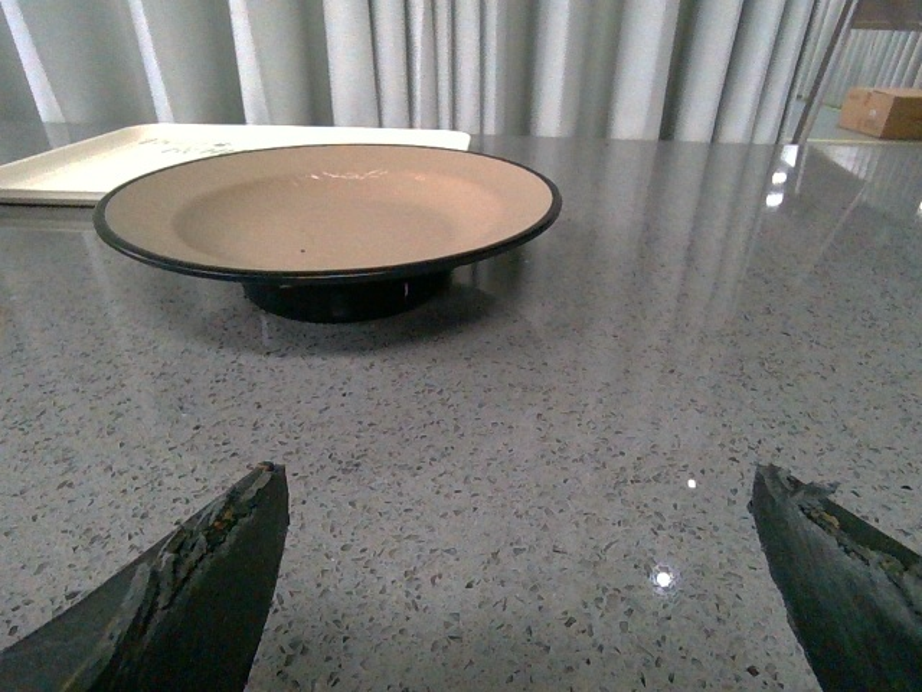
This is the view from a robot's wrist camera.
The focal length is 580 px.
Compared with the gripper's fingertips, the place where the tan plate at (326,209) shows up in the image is higher.
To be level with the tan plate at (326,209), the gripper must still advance 269 mm.
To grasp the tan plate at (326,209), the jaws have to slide left.
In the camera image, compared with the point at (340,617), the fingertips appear higher.
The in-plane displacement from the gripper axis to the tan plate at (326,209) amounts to 91 mm left and 30 mm down.
